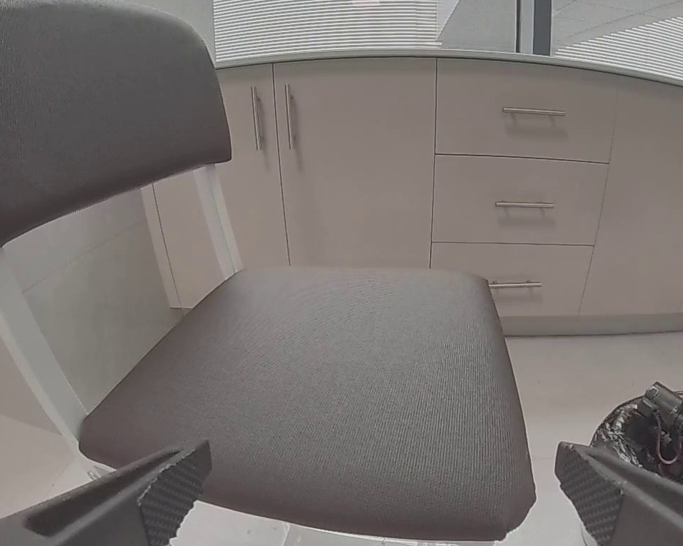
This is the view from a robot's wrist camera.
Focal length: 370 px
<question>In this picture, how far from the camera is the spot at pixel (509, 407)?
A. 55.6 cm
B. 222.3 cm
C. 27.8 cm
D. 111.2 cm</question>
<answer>C</answer>
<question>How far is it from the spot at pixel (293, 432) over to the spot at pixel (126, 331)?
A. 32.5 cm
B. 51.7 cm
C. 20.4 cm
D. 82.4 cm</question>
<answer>D</answer>
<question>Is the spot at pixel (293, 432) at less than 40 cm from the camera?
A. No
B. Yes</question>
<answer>B</answer>
